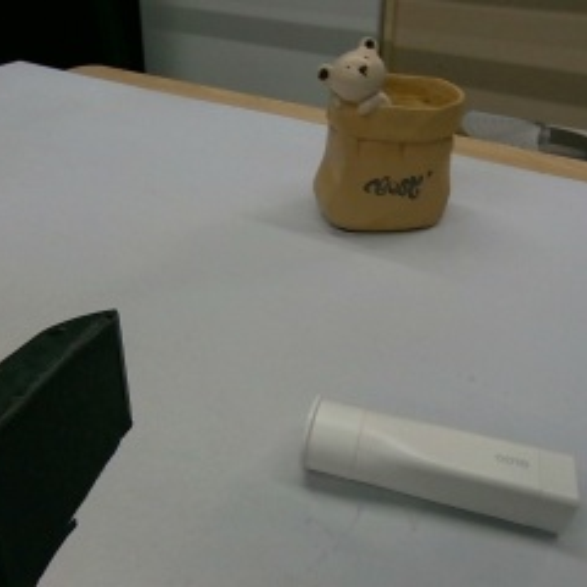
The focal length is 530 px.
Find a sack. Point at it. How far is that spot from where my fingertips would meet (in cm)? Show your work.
Where the fingertips would meet: at (368, 324), depth ≈ 11.2 cm
Sack: at (387, 152), depth ≈ 28.9 cm
Ahead = object depth - fingertip depth = 28.9 - 11.2 = 17.7 cm
Right of the fingertips ≈ 2.4 cm
Down from the fingertips ≈ -8.3 cm
Total distance = √(ahead² + right² + down²) = √(17.7² + 2.4² + (-8.3)²) = 19.7 cm
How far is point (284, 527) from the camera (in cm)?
17.2
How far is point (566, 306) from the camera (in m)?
0.267
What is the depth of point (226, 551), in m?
0.165
